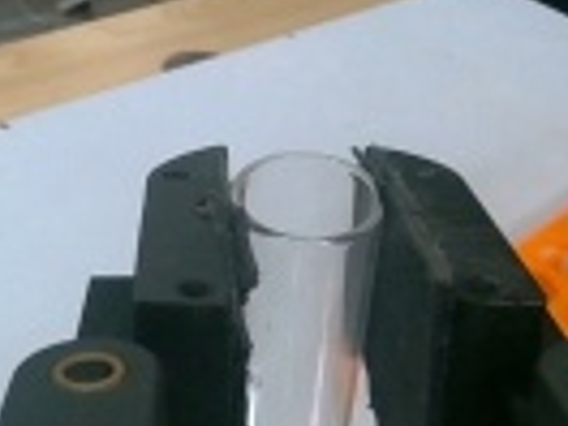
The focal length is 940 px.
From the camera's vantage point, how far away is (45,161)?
1.410 ft

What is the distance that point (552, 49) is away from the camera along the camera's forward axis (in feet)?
1.990

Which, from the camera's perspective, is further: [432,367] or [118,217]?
[118,217]

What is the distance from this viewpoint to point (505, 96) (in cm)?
54.9

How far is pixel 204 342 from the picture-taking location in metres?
0.079

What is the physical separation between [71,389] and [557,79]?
543 mm

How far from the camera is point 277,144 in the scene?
1.550ft

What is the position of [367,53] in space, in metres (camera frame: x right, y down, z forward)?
(0.049, -0.096, 0.567)

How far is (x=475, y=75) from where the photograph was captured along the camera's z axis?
56.3cm

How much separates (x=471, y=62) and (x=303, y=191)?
491 millimetres

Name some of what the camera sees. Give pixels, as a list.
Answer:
- clear uncapped tube (290, 410)

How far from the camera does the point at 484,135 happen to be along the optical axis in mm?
511

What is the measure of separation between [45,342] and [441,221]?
27.3 centimetres

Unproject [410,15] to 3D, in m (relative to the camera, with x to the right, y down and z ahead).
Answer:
(0.081, -0.130, 0.621)

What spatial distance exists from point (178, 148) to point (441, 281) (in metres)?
0.381

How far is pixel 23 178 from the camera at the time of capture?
16.42 inches
